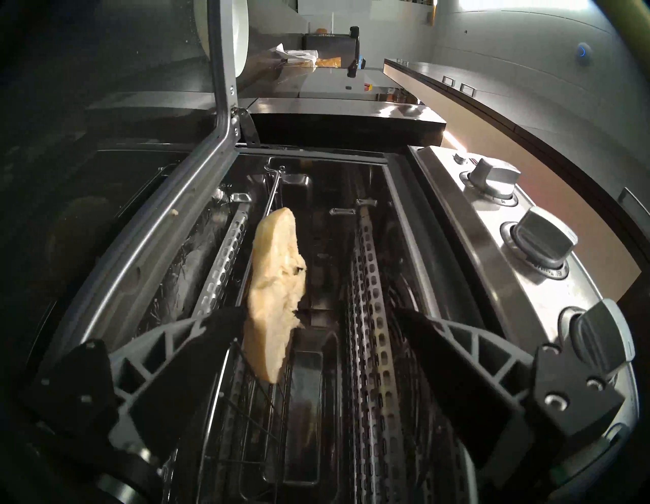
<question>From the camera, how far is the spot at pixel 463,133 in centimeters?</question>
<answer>78.3 centimeters</answer>
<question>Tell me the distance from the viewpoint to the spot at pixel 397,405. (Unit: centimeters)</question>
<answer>14.9 centimeters</answer>
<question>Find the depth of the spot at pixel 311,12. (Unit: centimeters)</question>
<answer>367.7 centimeters</answer>
